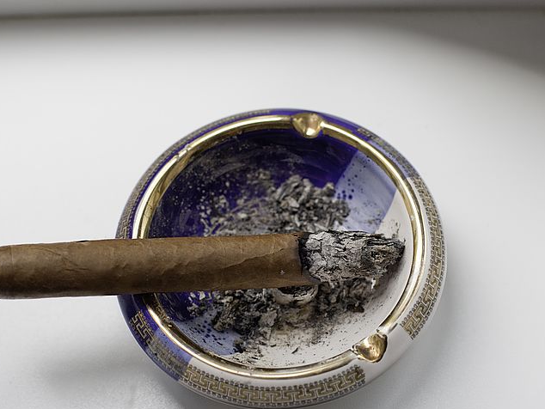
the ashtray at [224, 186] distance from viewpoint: 14.9in
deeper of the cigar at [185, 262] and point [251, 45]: point [251, 45]
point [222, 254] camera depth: 13.2in
